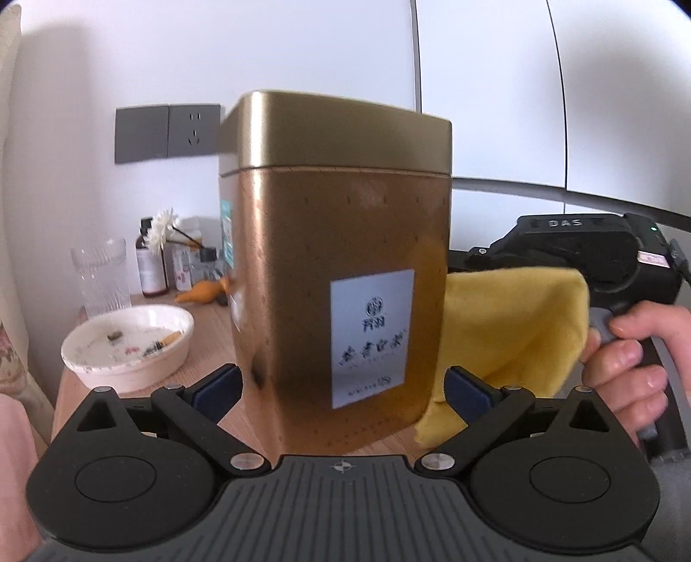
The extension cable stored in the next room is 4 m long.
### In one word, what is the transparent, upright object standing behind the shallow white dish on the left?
Glass

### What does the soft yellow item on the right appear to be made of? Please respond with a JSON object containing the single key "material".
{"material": "fabric"}

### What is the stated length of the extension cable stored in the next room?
It is 4 m.

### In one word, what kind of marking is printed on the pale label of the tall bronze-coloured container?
Writing

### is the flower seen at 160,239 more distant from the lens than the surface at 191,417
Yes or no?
Yes.

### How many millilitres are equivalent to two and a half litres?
Two and a half litres is equivalent to 2,500 millilitres.

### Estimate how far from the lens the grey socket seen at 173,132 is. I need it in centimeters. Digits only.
42.7

